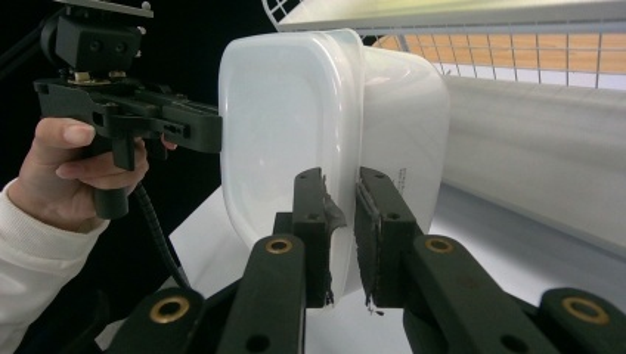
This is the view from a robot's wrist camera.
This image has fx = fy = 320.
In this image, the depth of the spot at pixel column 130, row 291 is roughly 138.1 cm.
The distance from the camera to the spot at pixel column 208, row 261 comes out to 48.1 cm.
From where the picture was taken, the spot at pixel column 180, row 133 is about 19.5 cm away.
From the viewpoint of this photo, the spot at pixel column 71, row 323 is 44.3 cm away.
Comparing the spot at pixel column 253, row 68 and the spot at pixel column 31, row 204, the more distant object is the spot at pixel column 31, row 204.
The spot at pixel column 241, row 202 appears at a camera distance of 20.0 cm.
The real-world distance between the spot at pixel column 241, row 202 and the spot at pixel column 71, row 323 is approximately 42.3 cm.
